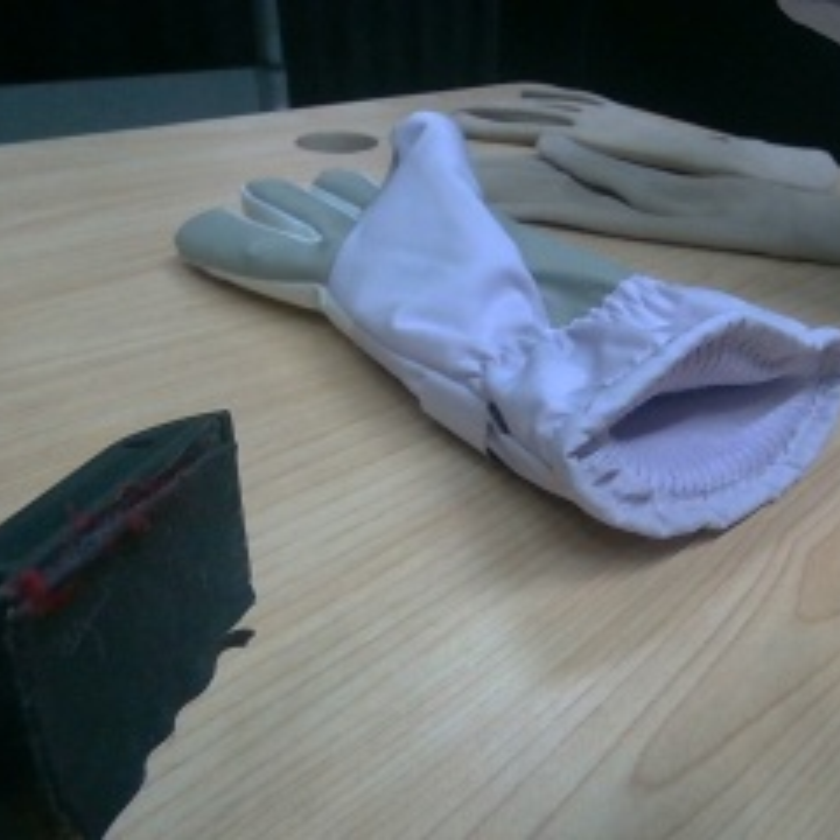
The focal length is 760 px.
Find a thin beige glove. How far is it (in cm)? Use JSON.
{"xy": [666, 145], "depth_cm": 45.1}
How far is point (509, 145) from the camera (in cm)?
48.3
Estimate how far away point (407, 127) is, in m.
0.269
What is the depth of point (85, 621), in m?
0.060
